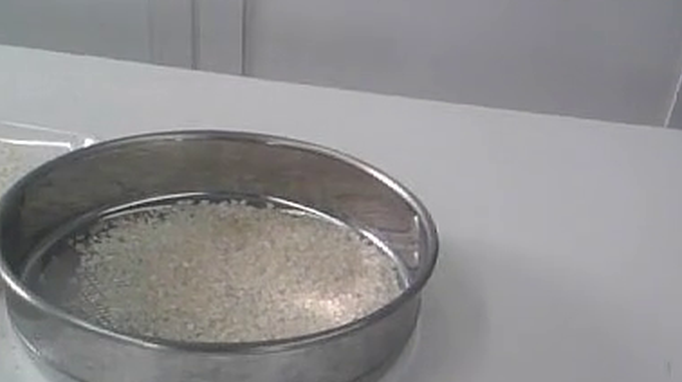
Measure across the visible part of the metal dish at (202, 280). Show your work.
Physical size ≈ 17.9 cm
Edge pixels: (4, 280), (426, 280)
Apparent size = 426 − 4 = 422 px
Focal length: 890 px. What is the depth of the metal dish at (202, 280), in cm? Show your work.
Depth = focal length × physical size / apparent size = 890 × 17.9 / 422 = 37.8 cm
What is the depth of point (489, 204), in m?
0.562
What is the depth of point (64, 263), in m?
0.450
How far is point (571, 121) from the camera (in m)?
0.686
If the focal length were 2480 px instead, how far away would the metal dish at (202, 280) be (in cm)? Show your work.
Depth = focal length × physical size / apparent size = 2480 × 17.9 / 422 = 105.2 cm
